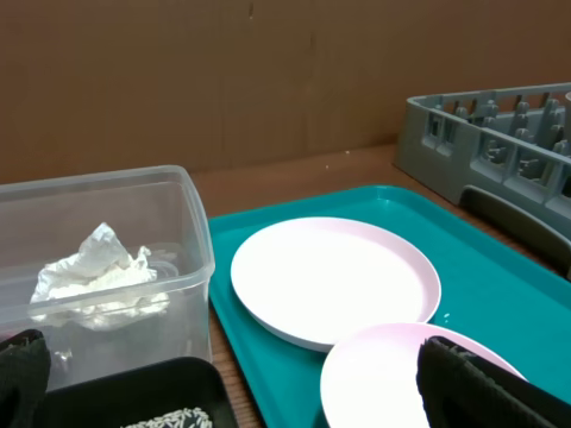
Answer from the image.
(1) fingertips to the teal tray at (510, 304), forward component along the gripper's axis only? (Unit: centimetres) A rough figure will do. Leave out the unit.
Solution: 20
(2) does the tool need to go right to center on the teal tray at (510, 304)
Solution: Yes
